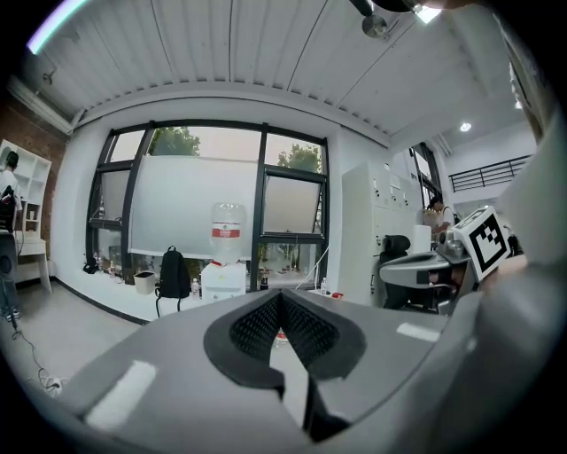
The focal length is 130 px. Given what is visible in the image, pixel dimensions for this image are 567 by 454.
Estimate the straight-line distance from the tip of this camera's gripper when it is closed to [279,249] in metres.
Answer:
1.656

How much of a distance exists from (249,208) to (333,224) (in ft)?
3.478

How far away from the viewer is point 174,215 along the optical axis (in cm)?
133.9

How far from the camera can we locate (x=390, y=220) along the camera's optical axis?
1117mm

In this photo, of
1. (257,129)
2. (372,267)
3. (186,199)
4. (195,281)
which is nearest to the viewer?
(372,267)

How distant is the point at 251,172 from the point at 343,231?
1.320 m

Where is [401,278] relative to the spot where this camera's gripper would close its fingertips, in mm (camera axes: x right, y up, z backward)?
(150, -17, -23)

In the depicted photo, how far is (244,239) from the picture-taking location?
60.93 inches

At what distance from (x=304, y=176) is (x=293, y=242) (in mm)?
872

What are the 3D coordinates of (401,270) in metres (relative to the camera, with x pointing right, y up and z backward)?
(0.155, -0.058, -0.133)

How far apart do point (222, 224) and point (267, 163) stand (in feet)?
3.830

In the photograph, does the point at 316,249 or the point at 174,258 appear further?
the point at 316,249

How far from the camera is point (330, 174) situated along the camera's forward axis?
5.645 ft

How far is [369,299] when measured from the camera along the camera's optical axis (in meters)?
1.016

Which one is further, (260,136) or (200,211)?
(260,136)

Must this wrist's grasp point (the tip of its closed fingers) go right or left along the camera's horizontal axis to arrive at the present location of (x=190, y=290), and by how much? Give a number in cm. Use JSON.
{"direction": "left", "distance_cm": 99.0}

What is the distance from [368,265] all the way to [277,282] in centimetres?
114.4

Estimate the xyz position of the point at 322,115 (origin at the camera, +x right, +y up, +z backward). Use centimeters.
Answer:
(55.5, 149.6, -147.9)

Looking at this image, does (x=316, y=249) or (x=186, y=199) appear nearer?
(x=186, y=199)

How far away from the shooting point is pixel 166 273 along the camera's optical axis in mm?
1081

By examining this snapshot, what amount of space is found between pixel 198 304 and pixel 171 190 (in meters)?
1.340

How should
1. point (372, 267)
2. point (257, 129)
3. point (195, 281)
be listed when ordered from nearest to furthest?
point (372, 267) → point (195, 281) → point (257, 129)

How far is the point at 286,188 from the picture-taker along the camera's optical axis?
1739mm

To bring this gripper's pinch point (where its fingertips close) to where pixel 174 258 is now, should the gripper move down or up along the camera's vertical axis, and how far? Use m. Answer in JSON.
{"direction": "down", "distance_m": 0.293}

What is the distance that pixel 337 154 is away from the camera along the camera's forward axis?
1580 mm

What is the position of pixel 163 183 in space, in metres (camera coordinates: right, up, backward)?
(-1.468, 0.527, -1.305)

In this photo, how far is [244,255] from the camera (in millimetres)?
1535
